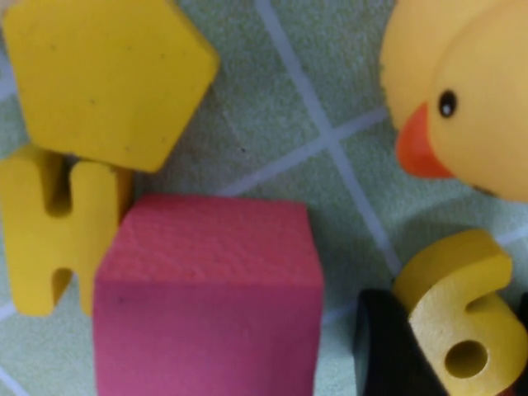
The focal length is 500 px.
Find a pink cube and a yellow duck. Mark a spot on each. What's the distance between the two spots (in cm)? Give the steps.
Pink cube: at (207, 297), depth ≈ 7.1 cm
Yellow duck: at (471, 90), depth ≈ 6.2 cm
Difference across the image ≈ 4.3 cm
Depth difference = 7.1 - 6.2 = 0.9 cm
Total distance = sqrt(difference across the image^2 + depth difference^2) = sqrt(4.3^2 + 0.9^2) = 4.4 cm
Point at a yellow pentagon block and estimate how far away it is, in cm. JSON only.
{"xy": [107, 78], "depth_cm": 8.2}
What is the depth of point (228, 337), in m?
0.073
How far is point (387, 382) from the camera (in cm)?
7.5
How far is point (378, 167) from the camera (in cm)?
10.2
